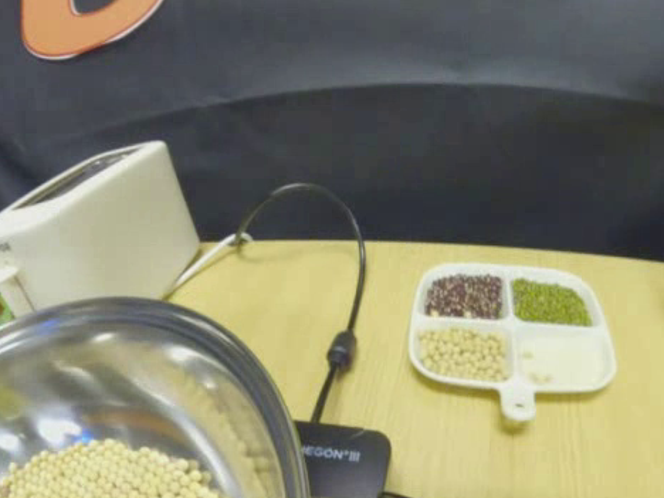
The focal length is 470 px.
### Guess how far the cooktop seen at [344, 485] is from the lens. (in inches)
7.1 inches

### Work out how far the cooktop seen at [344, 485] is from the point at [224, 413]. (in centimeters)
6.6 centimeters

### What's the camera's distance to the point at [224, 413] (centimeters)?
18.0 centimeters

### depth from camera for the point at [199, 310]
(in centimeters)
43.8 centimeters

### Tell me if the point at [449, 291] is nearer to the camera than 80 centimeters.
yep

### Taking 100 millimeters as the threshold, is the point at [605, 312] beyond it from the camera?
yep

